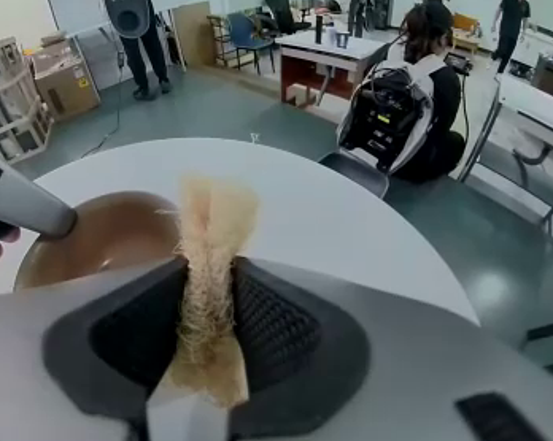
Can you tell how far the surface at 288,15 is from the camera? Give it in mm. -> About 3144 millimetres.
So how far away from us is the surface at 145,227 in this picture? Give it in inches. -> About 6.4 inches.
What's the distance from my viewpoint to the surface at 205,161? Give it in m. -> About 0.258 metres.
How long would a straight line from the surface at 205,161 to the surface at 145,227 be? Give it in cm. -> About 12.2 centimetres.
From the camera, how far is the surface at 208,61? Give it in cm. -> About 269.9 centimetres.
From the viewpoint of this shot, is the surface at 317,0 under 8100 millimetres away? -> Yes.
